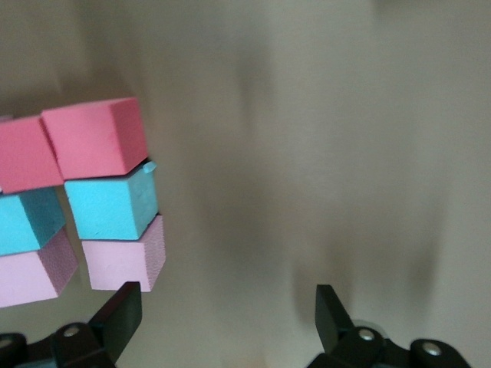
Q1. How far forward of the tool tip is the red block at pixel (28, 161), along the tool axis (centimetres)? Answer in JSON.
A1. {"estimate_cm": 9.9}

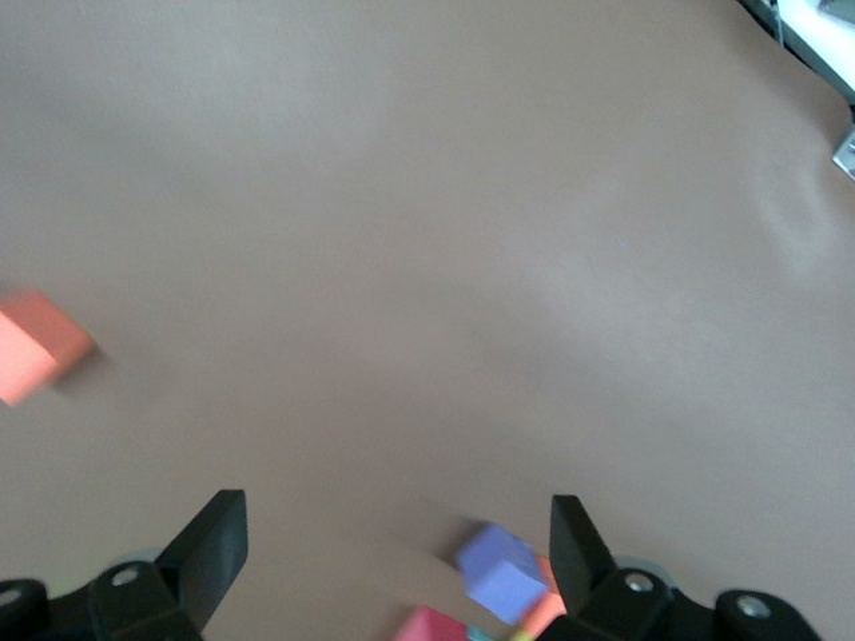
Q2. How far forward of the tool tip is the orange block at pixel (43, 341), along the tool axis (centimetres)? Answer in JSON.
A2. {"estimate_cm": 27.8}

